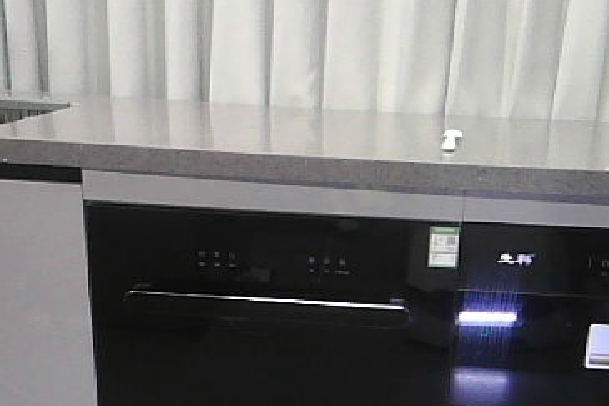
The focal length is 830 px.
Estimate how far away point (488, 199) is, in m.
1.234
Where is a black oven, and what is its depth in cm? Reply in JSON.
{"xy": [271, 343], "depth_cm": 133.6}
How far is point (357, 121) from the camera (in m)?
1.634
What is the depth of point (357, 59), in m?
1.797
